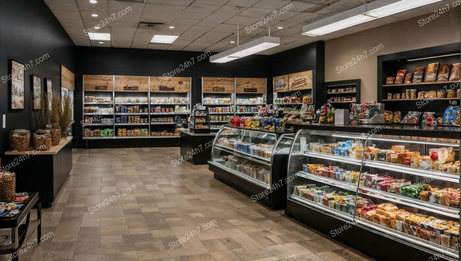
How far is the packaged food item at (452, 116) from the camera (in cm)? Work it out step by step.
Edges: (451, 105), (451, 125)
True span ≈ 21.4 cm
Span in pixels = 125 - 105 = 20 px
Focal length ≈ 380 px
Distance = focal length × true span / span in pixels = 380 × 21.4 / 20 = 406.6 cm
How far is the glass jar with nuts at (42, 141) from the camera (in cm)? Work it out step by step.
Edges: (41, 129), (41, 150)
True span ≈ 30.7 cm
Span in pixels = 150 - 129 = 21 px
Distance = focal length × true span / span in pixels = 380 × 30.7 / 21 = 555.5 cm
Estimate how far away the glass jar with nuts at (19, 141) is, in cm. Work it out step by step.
Edges: (19, 129), (19, 151)
True span ≈ 29.7 cm
Span in pixels = 151 - 129 = 22 px
Distance = focal length × true span / span in pixels = 380 × 29.7 / 22 = 513.0 cm
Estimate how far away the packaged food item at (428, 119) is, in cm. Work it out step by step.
Edges: (421, 122), (437, 122)
True span ≈ 18.7 cm
Span in pixels = 437 - 421 = 16 px
Distance = focal length × true span / span in pixels = 380 × 18.7 / 16 = 444.1 cm
